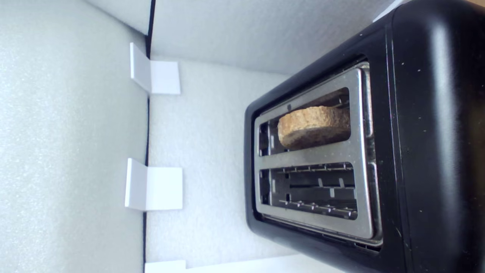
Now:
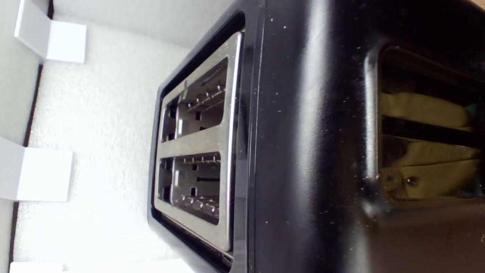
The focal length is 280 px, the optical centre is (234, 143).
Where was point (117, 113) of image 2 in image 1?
[209, 133]
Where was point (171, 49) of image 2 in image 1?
[244, 74]
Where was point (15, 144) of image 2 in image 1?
[141, 164]
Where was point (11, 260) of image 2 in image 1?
[145, 261]
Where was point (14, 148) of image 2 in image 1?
[141, 167]
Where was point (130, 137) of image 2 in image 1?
[221, 153]
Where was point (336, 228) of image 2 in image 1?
[480, 208]
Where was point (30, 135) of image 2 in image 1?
[149, 157]
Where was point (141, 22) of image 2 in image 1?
[221, 54]
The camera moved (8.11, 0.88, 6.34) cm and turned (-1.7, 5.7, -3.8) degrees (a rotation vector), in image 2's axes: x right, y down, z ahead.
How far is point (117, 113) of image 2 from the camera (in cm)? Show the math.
In image 1: (209, 133)
Lens distortion: small
With the camera's turn undone = (209, 133) rotated by (1.7, -5.7, 3.8) degrees = (182, 122)
Disparity in x = 182 - 117 = 65 px
Pixels from centre = 182 - 234 = -52 px
Depth = (focal length × move right - pixels from centre × move ahead) / disparity = (280 × 8.11 - (-52) × 6.34) / 65 = (2270.8 - (-329.68)) / 65 = 2600.48 / 65 = 40.0 cm
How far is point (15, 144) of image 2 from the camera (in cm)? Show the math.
In image 1: (141, 164)
Lens distortion: small
With the camera's turn undone = (141, 164) rotated by (1.7, -5.7, 3.8) degrees = (108, 149)
Disparity in x = 108 - 15 = 93 px
Pixels from centre = 108 - 234 = -126 px
Depth = (focal length × move right - pixels from centre × move ahead) / disparity = (280 × 8.11 - (-126) × 6.34) / 93 = (2270.8 - (-798.84)) / 93 = 3069.64 / 93 = 33.0 cm
